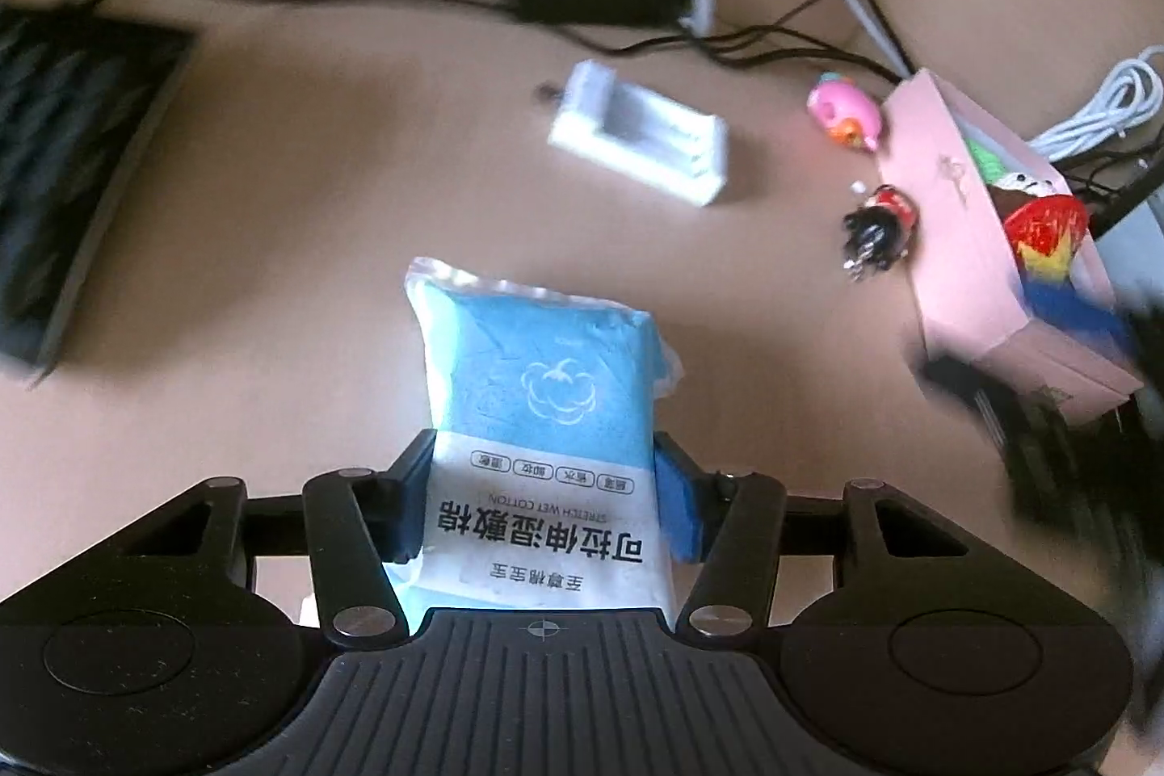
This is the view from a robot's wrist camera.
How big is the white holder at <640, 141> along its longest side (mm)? 81
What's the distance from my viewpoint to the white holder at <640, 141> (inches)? 10.3
